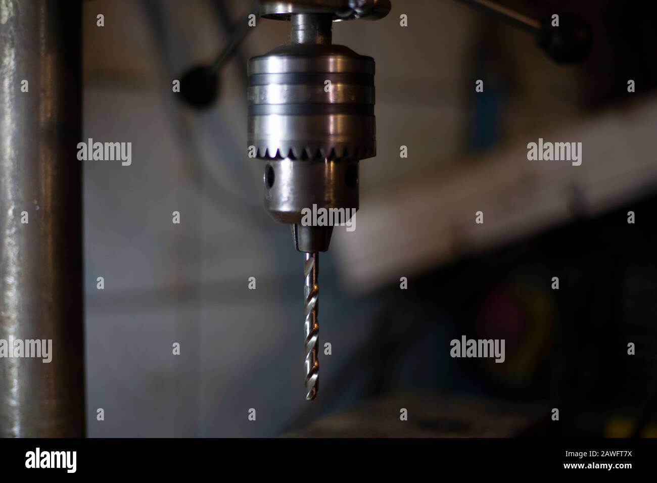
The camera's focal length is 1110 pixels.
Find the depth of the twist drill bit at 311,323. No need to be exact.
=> 518 mm
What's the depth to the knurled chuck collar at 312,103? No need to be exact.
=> 489 mm
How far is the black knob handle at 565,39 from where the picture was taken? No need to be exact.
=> 606 mm
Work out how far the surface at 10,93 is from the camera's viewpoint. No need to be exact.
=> 562 mm
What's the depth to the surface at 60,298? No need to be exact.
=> 574 mm
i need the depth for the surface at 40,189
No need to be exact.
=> 565 mm
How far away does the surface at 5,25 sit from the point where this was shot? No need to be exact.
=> 560 mm
